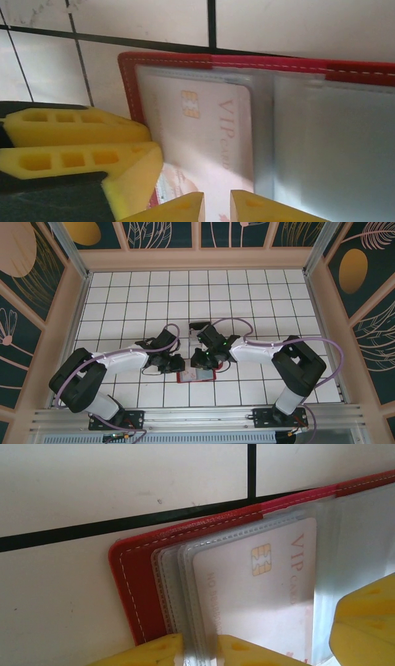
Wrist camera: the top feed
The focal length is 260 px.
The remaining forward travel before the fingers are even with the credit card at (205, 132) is 27 millimeters.
